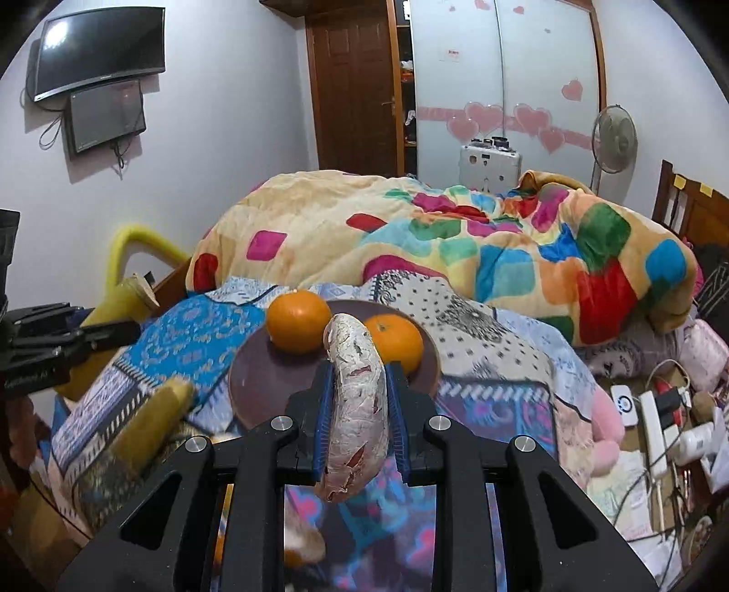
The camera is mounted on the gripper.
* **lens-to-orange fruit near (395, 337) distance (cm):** 22.7
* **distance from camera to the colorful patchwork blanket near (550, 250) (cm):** 51.1
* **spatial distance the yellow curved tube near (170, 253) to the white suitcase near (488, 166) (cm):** 178.7
